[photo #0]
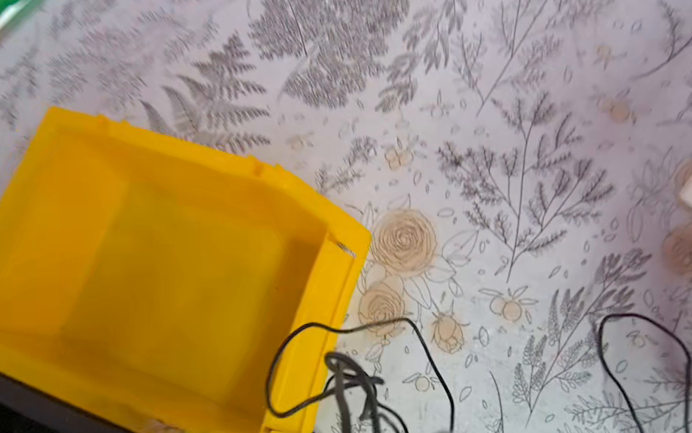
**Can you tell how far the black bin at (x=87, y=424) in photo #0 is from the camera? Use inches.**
about 8.4 inches

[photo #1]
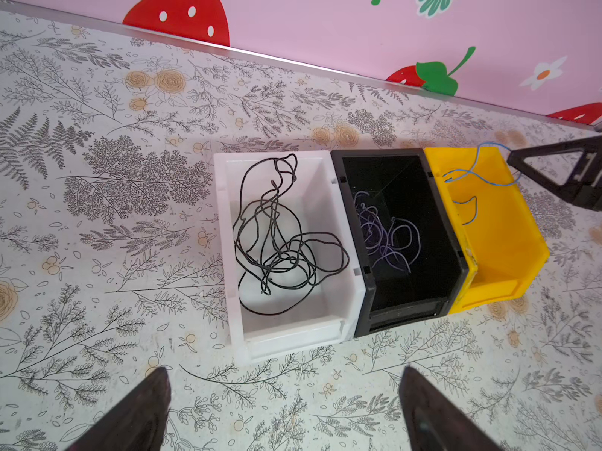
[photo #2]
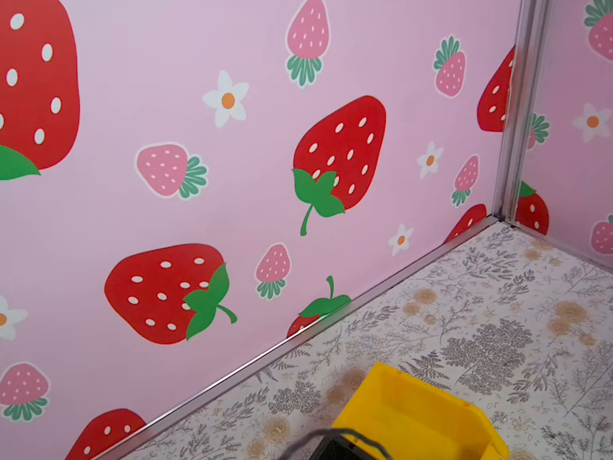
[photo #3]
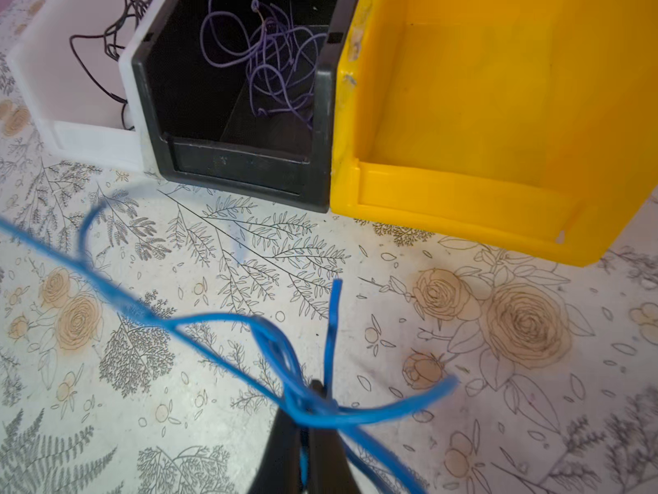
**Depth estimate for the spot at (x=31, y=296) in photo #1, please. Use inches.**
about 8.7 inches

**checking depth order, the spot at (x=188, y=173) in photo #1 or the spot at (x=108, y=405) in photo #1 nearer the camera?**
the spot at (x=108, y=405) in photo #1

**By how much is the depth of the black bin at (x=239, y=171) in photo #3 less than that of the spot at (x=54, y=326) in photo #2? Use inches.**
13.3 inches

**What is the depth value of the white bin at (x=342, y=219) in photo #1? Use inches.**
about 10.0 inches

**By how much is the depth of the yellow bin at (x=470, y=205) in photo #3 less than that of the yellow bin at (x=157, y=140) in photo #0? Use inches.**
4.7 inches

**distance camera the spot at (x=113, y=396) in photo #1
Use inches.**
about 8.3 inches

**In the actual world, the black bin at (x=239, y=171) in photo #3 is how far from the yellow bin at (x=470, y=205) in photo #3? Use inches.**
about 4.9 inches

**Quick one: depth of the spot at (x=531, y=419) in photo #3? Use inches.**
about 5.5 inches

